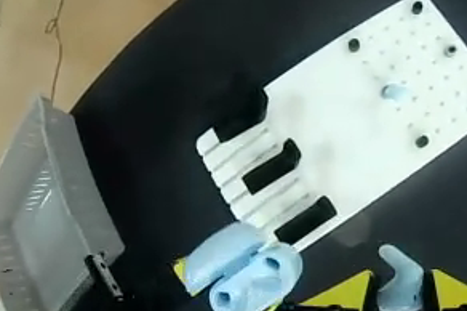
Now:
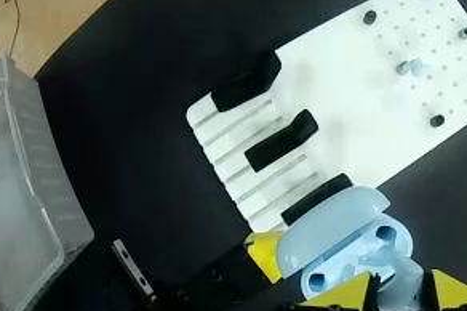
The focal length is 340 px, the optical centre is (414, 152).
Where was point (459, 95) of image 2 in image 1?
[447, 114]
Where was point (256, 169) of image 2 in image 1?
[252, 192]
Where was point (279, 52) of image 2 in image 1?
[268, 86]
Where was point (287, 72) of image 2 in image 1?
[279, 104]
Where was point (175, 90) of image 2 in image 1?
[186, 123]
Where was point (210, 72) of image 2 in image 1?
[215, 106]
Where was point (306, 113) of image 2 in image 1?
[290, 142]
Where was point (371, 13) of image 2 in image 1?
[354, 41]
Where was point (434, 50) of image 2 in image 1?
[419, 71]
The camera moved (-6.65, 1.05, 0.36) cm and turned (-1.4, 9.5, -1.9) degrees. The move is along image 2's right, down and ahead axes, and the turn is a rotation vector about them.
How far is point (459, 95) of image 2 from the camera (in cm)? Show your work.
In image 1: (447, 114)
Lens distortion: small
With the camera's turn undone = (447, 114) rotated by (1.4, -9.5, 1.9) degrees = (392, 106)
Parallax in x = 392 - 459 = -67 px
Pixels from centre = 392 - 414 = -22 px
Depth = (focal length * move right - pixels from centre * move ahead) / parallax = (340 * (-6.65) - (-22) * 0.36) / (-67) = (-2261 - (-7.92)) / (-67) = -2253.08 / (-67) = 33.6 cm
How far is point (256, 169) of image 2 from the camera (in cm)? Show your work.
In image 1: (252, 192)
Lens distortion: too large to triangulate
Estimated depth ~ 25.5 cm
